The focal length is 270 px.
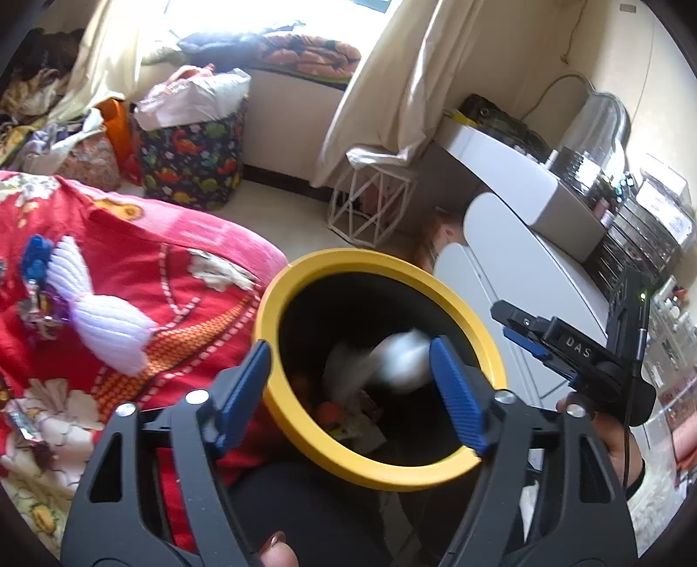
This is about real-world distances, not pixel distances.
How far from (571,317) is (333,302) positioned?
1.385ft

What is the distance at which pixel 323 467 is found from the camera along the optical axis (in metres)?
0.146

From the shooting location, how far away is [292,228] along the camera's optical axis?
1226 mm

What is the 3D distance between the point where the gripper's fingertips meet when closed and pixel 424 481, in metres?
0.121

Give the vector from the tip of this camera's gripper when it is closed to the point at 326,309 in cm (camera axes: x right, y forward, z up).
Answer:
(-2.6, 19.4, -0.3)

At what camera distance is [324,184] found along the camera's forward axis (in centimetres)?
131.3

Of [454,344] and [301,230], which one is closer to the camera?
[454,344]

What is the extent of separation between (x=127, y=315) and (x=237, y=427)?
128 mm

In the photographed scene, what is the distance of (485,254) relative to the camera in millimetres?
653

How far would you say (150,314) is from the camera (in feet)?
0.608

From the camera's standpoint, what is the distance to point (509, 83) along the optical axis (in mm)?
979

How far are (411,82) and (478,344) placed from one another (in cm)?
107.5

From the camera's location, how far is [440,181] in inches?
51.94

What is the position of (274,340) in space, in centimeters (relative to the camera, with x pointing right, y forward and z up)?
(-5.7, 20.0, -4.9)

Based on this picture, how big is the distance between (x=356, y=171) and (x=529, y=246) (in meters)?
0.821

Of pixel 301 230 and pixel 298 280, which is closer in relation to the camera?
pixel 298 280

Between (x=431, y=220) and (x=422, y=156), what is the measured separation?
341 mm

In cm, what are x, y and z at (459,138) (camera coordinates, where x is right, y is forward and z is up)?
(44.3, 89.9, 55.4)

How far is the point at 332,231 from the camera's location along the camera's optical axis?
1.315m

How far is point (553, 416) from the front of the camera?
65mm

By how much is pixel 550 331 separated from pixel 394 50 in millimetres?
1219

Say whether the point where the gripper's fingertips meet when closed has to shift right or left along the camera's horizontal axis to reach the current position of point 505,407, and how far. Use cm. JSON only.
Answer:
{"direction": "right", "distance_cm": 5.0}

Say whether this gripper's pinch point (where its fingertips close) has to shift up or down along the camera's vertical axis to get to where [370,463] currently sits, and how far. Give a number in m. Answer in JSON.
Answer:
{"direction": "down", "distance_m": 0.090}

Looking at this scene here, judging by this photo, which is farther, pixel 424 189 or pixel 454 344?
pixel 424 189

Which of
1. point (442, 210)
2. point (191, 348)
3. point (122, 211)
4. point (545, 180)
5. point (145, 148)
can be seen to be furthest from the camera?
point (442, 210)

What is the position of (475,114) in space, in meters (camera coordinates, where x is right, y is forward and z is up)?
(0.620, 1.027, 0.793)

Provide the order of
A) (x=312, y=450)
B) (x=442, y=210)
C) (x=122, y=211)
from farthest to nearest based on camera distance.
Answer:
(x=442, y=210) → (x=122, y=211) → (x=312, y=450)
